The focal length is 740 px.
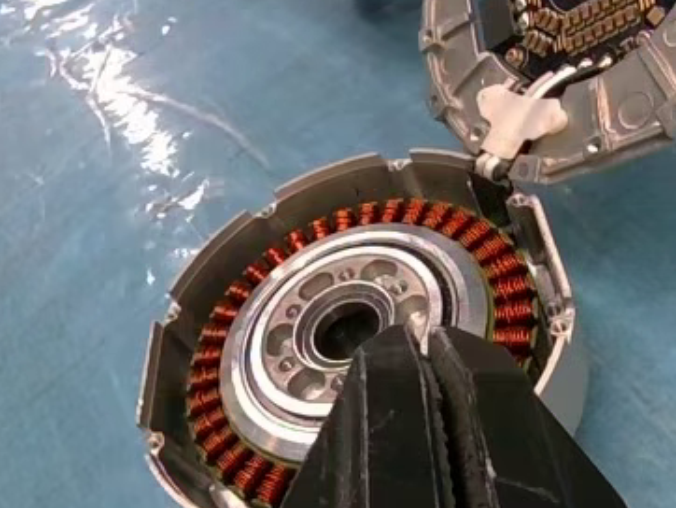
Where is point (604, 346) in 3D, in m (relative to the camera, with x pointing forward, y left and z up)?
(0.161, -0.058, -0.020)

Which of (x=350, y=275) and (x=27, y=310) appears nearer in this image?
(x=350, y=275)

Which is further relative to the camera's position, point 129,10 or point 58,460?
point 129,10

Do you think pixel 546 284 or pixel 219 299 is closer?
pixel 546 284

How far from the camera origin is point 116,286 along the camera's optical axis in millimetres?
247

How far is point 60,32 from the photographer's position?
1.413 ft

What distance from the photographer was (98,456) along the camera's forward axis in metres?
0.200

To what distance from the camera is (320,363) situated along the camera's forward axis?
15.3 cm

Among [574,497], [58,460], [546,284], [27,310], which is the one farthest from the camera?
[27,310]

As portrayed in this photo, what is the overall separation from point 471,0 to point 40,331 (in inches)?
6.86

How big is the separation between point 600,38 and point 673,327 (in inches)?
2.48

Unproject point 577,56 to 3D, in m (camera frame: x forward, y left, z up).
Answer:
(0.152, -0.049, 0.040)

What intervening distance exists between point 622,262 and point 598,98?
48mm

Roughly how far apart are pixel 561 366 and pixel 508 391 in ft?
0.164

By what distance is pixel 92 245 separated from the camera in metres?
0.269

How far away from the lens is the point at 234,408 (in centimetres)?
15.3

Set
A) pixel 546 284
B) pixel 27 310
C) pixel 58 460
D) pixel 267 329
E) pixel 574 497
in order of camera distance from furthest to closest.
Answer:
pixel 27 310 > pixel 58 460 > pixel 267 329 > pixel 546 284 > pixel 574 497

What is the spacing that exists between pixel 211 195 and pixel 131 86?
115 mm

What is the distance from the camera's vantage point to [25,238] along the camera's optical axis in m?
0.293

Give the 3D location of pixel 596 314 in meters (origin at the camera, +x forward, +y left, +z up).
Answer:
(0.167, -0.059, -0.014)

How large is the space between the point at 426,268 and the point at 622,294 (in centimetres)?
4.9

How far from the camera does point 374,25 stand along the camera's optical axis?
0.292 meters

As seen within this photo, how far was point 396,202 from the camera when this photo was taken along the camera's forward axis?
176mm
